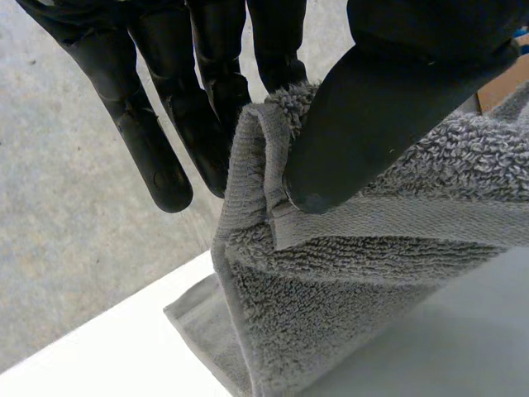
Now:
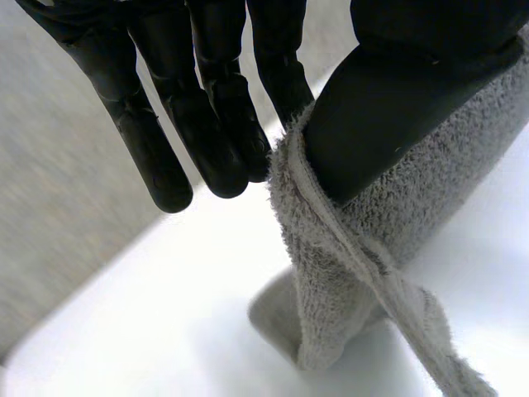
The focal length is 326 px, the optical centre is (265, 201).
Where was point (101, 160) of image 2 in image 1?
[94, 219]
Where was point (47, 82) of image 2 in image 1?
[65, 144]
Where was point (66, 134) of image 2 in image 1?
[68, 190]
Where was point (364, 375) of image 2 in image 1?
out of view
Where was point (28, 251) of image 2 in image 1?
out of view
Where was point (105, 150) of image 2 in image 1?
[101, 210]
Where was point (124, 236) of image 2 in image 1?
[98, 302]
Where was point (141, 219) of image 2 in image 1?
[121, 287]
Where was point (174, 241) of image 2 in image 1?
[142, 312]
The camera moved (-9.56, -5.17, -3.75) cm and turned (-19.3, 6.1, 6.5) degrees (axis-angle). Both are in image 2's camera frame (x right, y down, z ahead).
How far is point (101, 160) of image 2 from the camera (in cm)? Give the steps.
In image 1: (94, 219)
Lens distortion: small
With the camera's turn undone = (94, 219) rotated by (19.3, -6.1, -6.5) degrees = (38, 128)
Disparity in x = 38 − 101 = -63 px
Pixels from centre = 38 − 265 = -227 px
Depth = (focal length × move right − pixels from centre × move ahead) ÷ disparity = (326 × (-9.56) − (-227) × (-3.75)) ÷ (-63) = (-3116.56 − 851.25) ÷ (-63) = -3967.81 ÷ (-63) = 63.0 cm
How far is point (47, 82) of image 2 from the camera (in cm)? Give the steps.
In image 1: (65, 144)
Lens distortion: small
With the camera's turn undone = (65, 144) rotated by (19.3, -6.1, -6.5) degrees = (-29, 40)
Disparity in x = -29 − 47 = -76 px
Pixels from centre = -29 − 265 = -294 px
Depth = (focal length × move right − pixels from centre × move ahead) ÷ disparity = (326 × (-9.56) − (-294) × (-3.75)) ÷ (-76) = (-3116.56 − 1102.5) ÷ (-76) = -4219.06 ÷ (-76) = 55.5 cm
